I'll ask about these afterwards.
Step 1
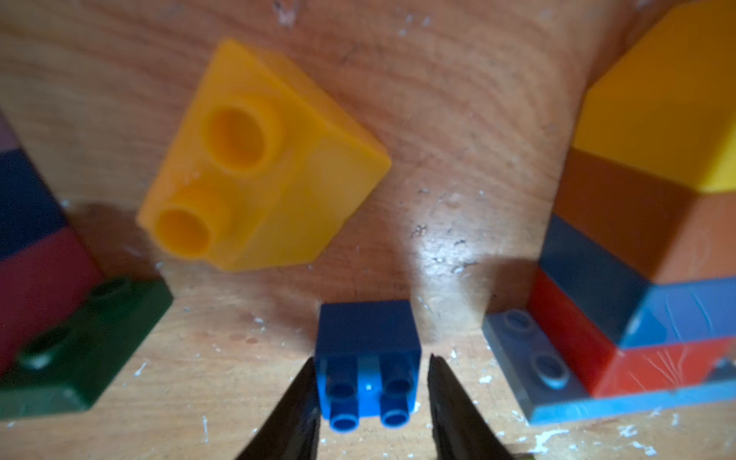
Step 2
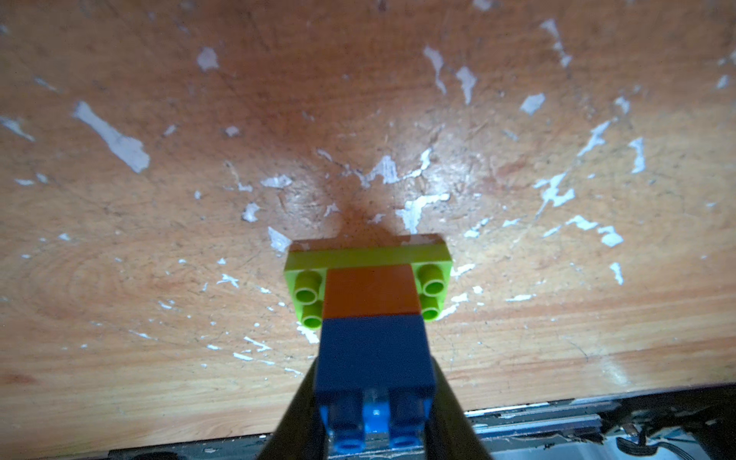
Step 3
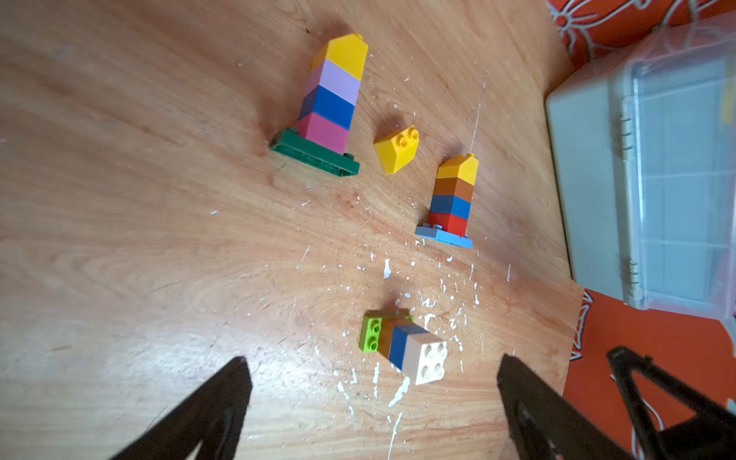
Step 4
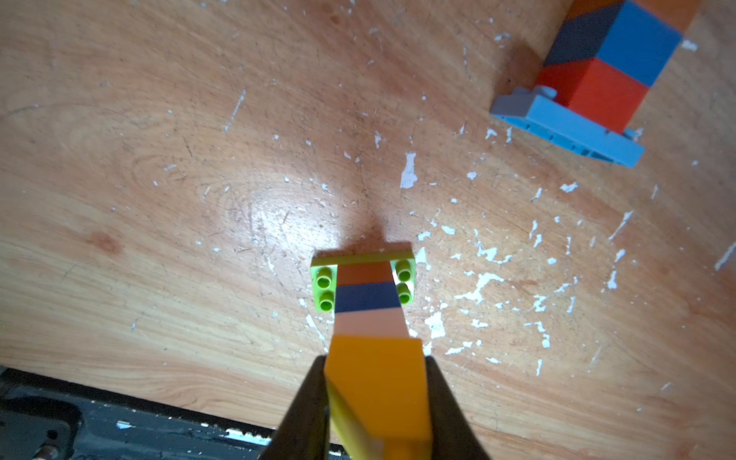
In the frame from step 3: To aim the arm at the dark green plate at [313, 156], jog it 1.7 inches left and 1.7 inches up.
